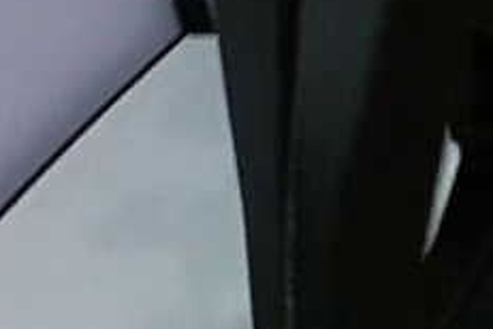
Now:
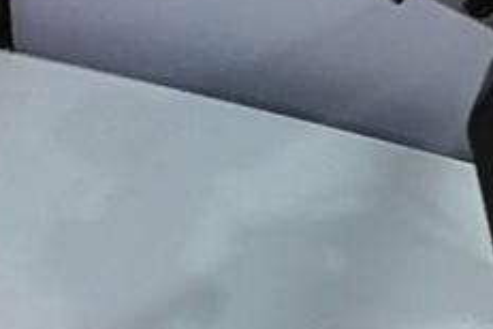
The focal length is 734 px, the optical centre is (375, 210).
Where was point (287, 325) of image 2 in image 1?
out of view
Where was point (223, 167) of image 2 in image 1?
hidden
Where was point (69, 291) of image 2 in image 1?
hidden
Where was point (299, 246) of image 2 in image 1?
out of view
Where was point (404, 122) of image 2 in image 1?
out of view
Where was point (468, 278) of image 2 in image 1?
out of view
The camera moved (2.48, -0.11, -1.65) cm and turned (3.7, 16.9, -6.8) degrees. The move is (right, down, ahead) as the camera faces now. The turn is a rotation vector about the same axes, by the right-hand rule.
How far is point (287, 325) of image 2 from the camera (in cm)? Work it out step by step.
Match in image 1: out of view, so can't triangulate
Depth ≈ 50.0 cm
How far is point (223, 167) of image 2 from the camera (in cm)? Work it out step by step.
Match in image 1: hidden, so can't triangulate
Depth ≈ 63.4 cm
